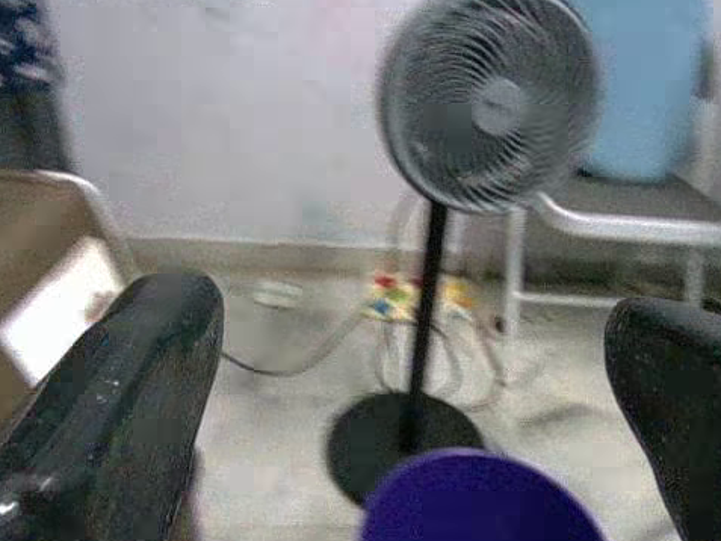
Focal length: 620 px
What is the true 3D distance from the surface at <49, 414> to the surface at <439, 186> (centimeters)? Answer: About 69.0 centimeters
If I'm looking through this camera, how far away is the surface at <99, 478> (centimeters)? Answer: About 5.9 centimeters
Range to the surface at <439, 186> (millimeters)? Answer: About 731 millimeters
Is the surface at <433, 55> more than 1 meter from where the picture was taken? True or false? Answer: False
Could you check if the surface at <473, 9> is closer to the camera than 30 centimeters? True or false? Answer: False
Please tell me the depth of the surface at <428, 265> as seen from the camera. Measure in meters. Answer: About 0.920 meters
